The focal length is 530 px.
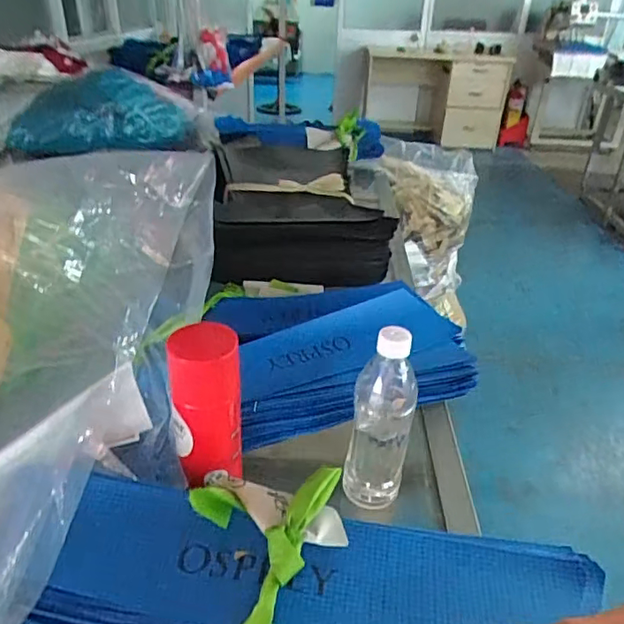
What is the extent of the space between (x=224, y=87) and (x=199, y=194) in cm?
161.0

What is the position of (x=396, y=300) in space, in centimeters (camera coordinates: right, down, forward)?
(12.0, -1.6, 76.1)

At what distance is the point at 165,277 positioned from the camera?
2.050 ft

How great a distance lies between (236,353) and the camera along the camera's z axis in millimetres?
473

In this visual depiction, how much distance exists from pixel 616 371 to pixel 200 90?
1.754 metres

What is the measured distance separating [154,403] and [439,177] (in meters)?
1.174

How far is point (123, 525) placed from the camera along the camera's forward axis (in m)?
0.442

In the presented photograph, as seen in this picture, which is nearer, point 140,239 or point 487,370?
point 140,239

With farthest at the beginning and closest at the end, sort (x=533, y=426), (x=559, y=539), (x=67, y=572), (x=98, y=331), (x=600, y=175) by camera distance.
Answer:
1. (x=600, y=175)
2. (x=533, y=426)
3. (x=559, y=539)
4. (x=98, y=331)
5. (x=67, y=572)

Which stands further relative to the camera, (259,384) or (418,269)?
(418,269)

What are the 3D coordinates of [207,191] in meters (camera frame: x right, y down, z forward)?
(-0.117, -0.135, 0.599)

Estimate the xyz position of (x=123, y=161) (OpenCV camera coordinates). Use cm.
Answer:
(-21.4, -17.1, 60.5)

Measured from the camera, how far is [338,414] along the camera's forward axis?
25.56 inches

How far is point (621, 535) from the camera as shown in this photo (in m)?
1.302

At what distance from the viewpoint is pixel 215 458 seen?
512 mm

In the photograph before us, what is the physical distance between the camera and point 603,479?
1.417 m

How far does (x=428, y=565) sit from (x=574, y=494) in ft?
3.750

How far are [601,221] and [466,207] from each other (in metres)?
1.204

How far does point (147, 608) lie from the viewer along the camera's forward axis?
398 millimetres

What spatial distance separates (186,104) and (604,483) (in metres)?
1.612

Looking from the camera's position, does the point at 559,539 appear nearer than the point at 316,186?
No

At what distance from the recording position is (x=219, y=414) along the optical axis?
1.631 ft

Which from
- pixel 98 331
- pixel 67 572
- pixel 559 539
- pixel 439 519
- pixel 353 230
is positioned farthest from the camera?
pixel 559 539
